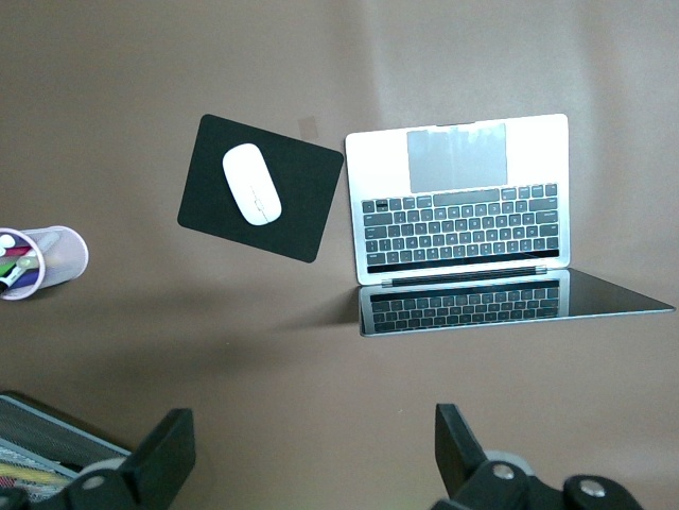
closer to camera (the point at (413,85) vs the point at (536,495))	The point at (536,495)
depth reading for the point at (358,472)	0.64 metres
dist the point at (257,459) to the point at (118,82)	0.59 metres
